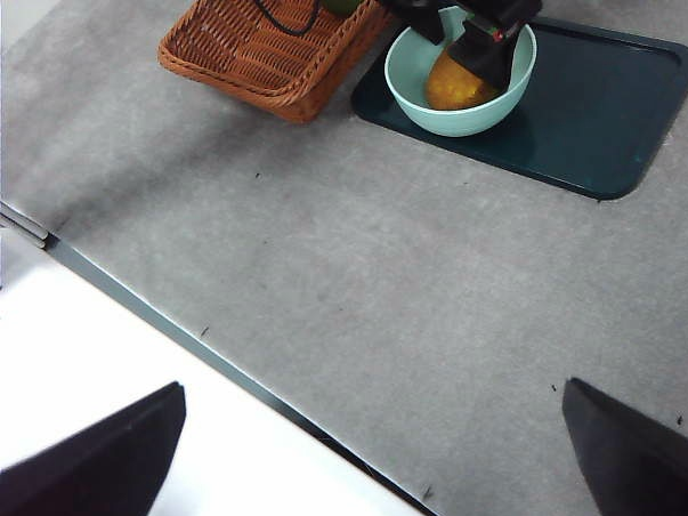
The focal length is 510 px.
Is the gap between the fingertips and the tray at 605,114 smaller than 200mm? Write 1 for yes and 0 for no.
0
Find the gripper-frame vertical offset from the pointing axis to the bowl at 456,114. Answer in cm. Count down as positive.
-4.2
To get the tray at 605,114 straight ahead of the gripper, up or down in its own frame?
up
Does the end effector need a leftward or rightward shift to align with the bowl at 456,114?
right
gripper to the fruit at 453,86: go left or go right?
right
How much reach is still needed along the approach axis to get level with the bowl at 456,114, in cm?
30.3
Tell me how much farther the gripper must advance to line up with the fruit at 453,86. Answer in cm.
33.9
